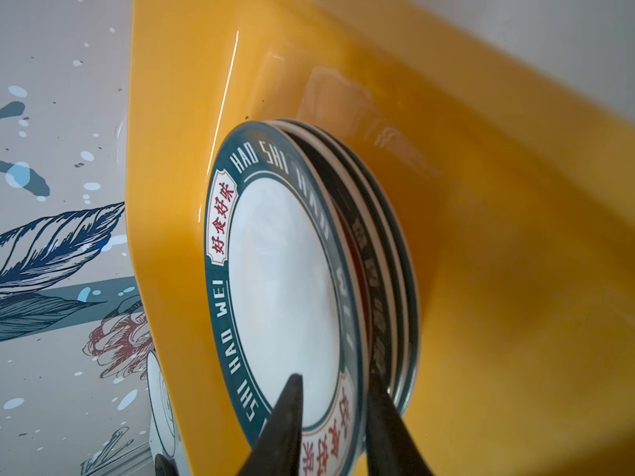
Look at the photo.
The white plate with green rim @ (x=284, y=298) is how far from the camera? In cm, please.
14.7
